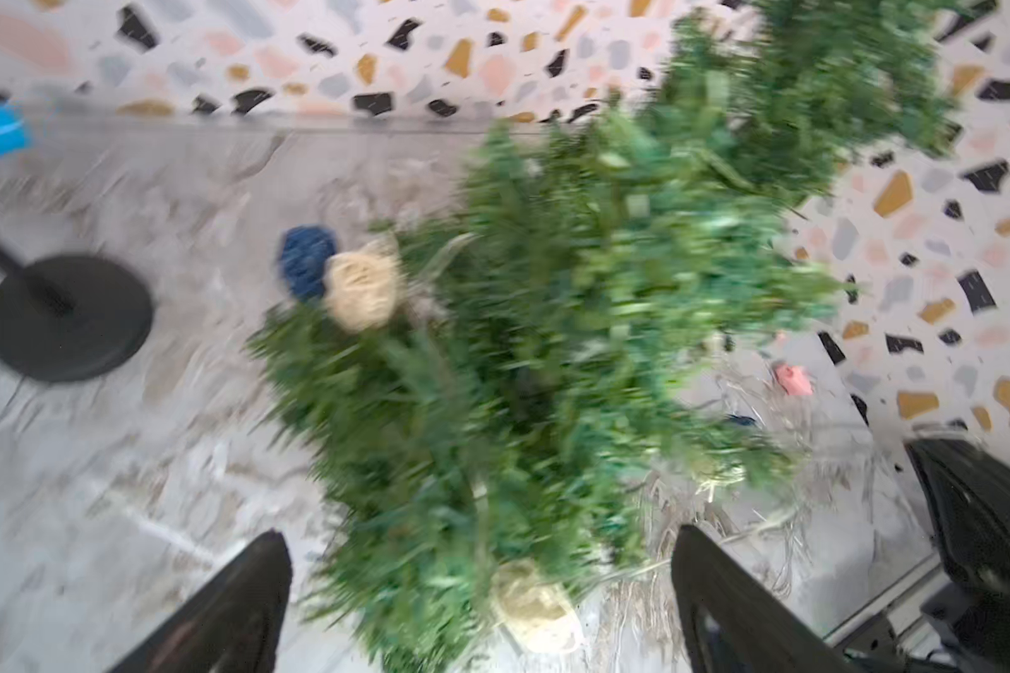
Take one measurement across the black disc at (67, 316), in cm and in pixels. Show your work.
Actual size ≈ 10.8 cm
Endpoints: (63, 256), (72, 380)
Apparent size = √((72 − 63)² + (380 − 256)²) = 124 px
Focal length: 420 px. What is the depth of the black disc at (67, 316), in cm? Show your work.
Depth = focal length × actual size / apparent size = 420 × 10.8 / 124 = 36.6 cm
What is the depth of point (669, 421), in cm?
14.4
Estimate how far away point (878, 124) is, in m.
0.221
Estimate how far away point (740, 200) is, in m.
0.111
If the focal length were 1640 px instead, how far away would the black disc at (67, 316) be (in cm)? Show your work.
Depth = focal length × actual size / apparent size = 1640 × 10.8 / 124 = 142.8 cm
